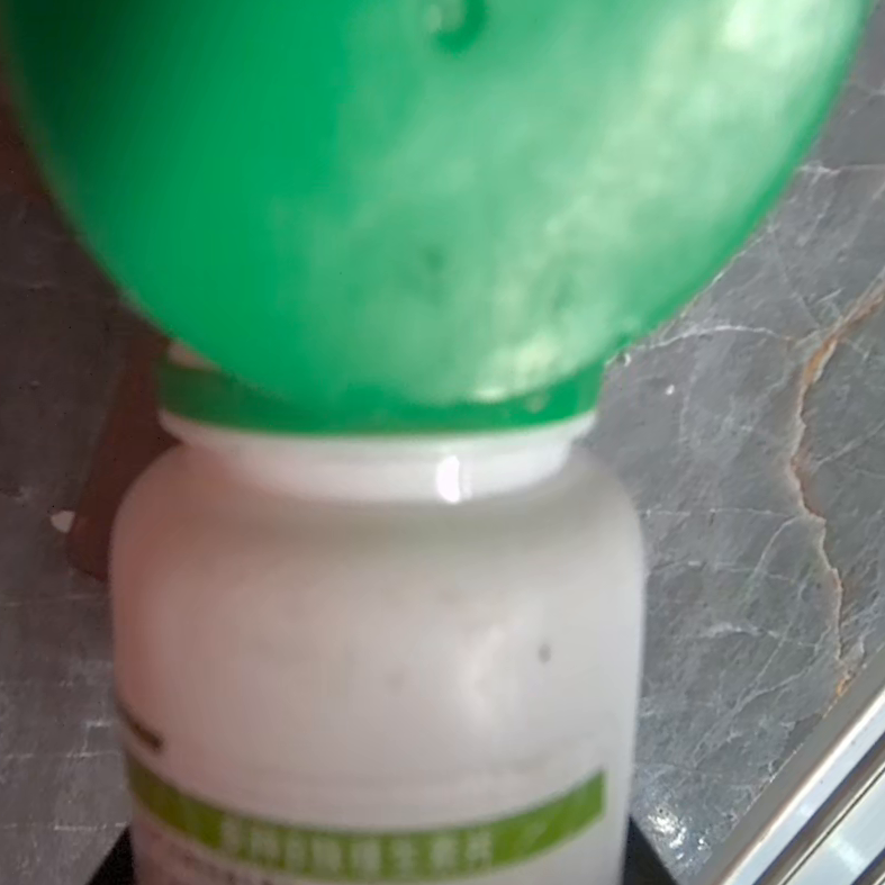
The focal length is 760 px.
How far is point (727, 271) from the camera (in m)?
0.132
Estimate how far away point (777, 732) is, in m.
0.179
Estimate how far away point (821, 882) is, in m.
0.203
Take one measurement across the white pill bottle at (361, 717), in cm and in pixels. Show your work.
Actual size ≈ 4.2 cm
Edge pixels: (121, 713), (635, 723)
Size in pixels = √((635 − 121)² + (723 − 713)²) = 514 px
